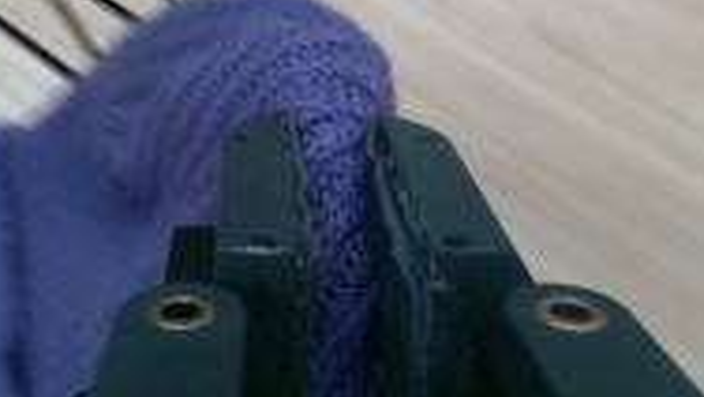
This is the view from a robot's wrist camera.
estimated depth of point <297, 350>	8 centimeters.
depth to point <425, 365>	8 centimeters.
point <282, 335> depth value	8 centimeters.
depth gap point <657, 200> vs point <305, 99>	15 centimeters.
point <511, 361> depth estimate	7 centimeters.
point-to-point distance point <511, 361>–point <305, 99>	5 centimeters.
